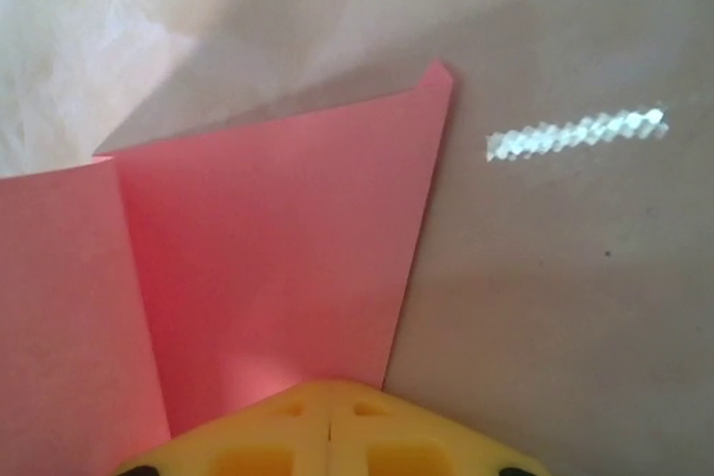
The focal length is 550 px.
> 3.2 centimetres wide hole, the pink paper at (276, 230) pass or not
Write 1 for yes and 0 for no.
0
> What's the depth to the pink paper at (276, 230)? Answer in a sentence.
Measured from the camera, the pink paper at (276, 230) is 8.9 centimetres away.
